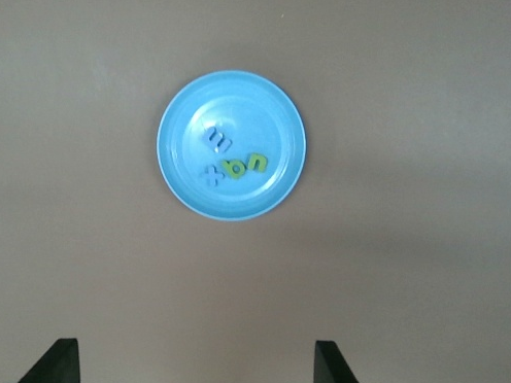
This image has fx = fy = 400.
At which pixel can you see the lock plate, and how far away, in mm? This photo doesn't show any lock plate.
